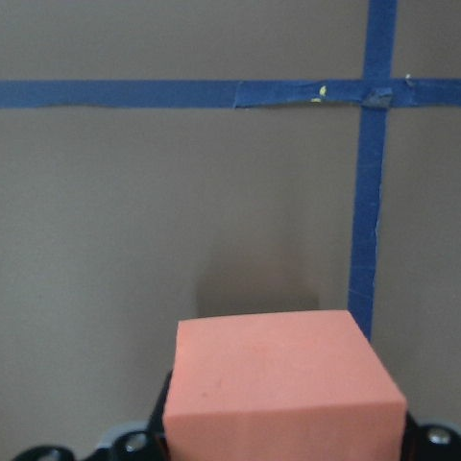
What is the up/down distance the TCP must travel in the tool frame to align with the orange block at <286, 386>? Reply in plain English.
That's 2.1 cm up, gripper frame.
